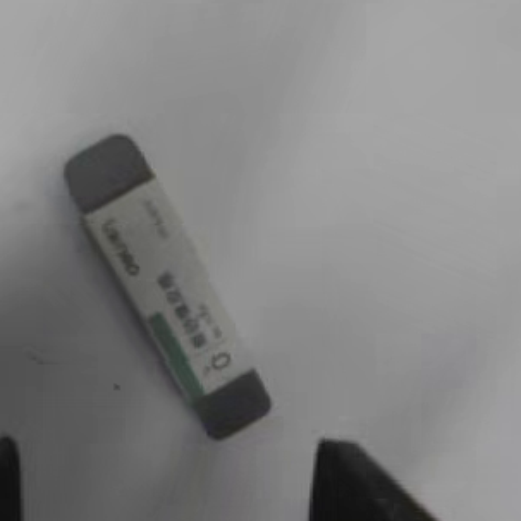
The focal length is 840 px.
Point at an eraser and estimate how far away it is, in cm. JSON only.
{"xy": [133, 224], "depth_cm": 16.3}
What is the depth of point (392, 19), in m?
0.171
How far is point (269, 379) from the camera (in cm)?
18.4
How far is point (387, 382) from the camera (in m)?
0.189
